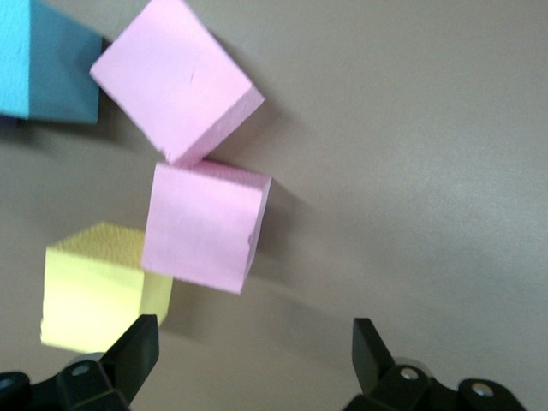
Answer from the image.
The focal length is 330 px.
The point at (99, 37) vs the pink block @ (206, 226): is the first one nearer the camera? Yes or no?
no
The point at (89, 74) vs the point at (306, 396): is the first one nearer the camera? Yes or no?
yes
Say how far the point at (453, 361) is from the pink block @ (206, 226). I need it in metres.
~0.219m
